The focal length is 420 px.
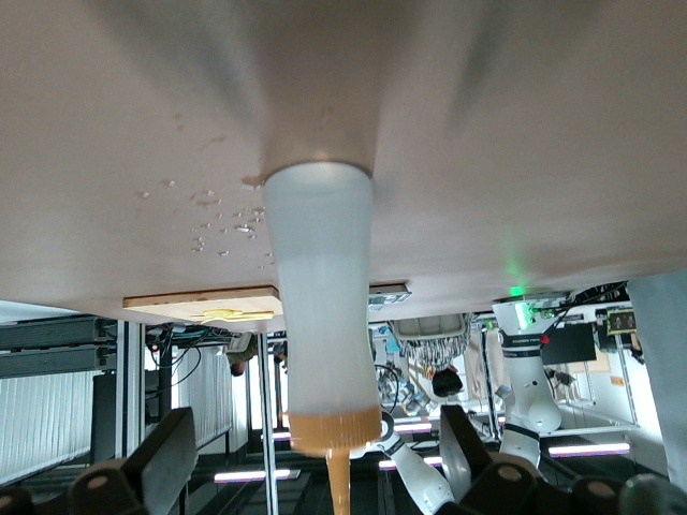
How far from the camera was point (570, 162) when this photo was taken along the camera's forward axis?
0.274 metres

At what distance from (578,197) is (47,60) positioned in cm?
36.8

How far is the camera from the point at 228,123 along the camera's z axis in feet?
0.636

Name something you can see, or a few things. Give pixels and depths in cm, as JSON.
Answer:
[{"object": "bottle", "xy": [320, 311], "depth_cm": 23.2}]

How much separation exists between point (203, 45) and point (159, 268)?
38.6cm

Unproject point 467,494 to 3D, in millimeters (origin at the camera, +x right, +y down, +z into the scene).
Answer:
(28, 54, 95)

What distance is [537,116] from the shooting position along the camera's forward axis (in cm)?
21.1

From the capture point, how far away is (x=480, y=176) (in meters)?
0.285

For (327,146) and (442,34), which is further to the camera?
(327,146)

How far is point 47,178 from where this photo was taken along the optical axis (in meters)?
0.232

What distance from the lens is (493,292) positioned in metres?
1.131

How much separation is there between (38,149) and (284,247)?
13.1cm

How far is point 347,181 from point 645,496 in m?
0.293

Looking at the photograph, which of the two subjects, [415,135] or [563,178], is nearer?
[415,135]

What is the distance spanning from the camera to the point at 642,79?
187 millimetres

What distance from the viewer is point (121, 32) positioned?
0.445 ft

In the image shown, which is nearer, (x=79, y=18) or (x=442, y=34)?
(x=79, y=18)

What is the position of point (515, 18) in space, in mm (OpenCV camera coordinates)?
(60, -85, 144)
